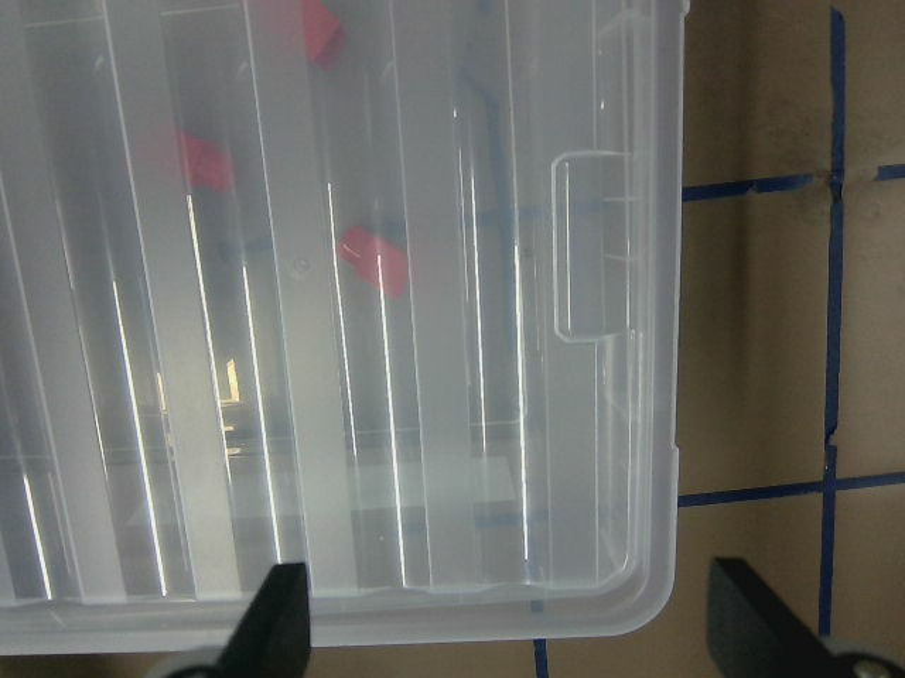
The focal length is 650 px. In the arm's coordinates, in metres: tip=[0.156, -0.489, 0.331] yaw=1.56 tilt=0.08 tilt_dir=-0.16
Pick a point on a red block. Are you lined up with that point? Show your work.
Red block: pixel (375, 257)
Going straight down, the gripper lands at: (478, 342)
Offset right in the image ≈ -0.061 m
Offset up in the image ≈ 0.068 m
Image right, in the arm's axes = (cos(yaw), sin(yaw)) = (cos(1.56), sin(1.56)) = (0.011, 1.000)
Image up, in the arm's axes = (-sin(yaw), cos(yaw)) = (-1.000, 0.011)
Move = offset right × image right + offset up × image up = -0.061 × (0.011, 1.000) + 0.068 × (-1.000, 0.011) = (-0.069, -0.060) m
New position = tip + move = (0.156, -0.489) + (-0.069, -0.060) = (0.087, -0.549) m
Length of the move = √((-0.069)² + (-0.060)²) = 0.091 m
Lined up (within 0.02 m)? 0.091 ≥ 0.02, so no
